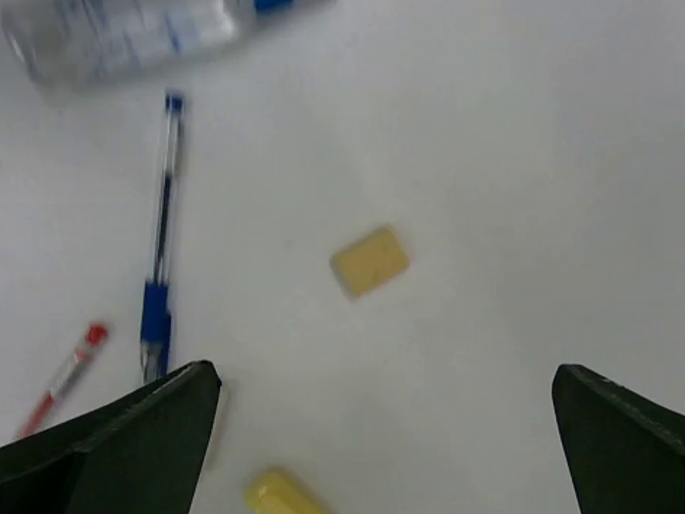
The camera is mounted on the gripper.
How far left or right of the fingertips is the bottle seen at x=157, y=13?
=> left 3 in
What's the spacing between the jaw tips and the red pen seen at x=62, y=377?
=> about 8 in
How far apart are the fingertips and the tan eraser seen at x=370, y=261?
=> about 5 in
How much distance separates the camera from the bottle seen at x=157, y=13?
=> about 8 in
